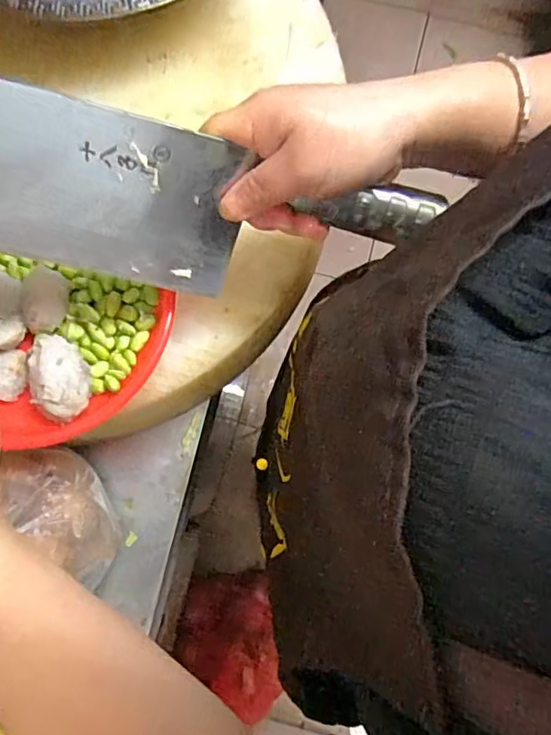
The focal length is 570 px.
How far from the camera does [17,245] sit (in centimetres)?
29.7

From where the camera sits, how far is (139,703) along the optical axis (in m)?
0.246

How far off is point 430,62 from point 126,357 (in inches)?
61.17

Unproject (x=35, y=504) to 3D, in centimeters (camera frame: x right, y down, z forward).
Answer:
(-16.6, 9.5, 38.4)

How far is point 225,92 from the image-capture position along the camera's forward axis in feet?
1.446

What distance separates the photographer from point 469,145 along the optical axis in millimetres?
295

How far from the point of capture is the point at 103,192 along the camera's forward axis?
11.46 inches

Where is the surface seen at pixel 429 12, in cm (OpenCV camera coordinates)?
(40.2, -94.0, 152.6)

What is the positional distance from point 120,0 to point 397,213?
0.782 ft

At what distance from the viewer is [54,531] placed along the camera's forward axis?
374 millimetres

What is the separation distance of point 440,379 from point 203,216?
0.195 meters

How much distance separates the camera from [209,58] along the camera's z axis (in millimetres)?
437

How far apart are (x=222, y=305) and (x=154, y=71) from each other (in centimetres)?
19.4

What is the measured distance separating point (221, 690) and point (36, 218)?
860 millimetres

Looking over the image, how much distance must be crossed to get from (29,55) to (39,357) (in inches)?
9.42

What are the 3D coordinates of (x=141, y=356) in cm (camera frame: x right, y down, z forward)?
(-9.0, -0.7, 37.1)

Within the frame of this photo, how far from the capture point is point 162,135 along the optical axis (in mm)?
279

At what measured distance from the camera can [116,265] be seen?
1.043 feet
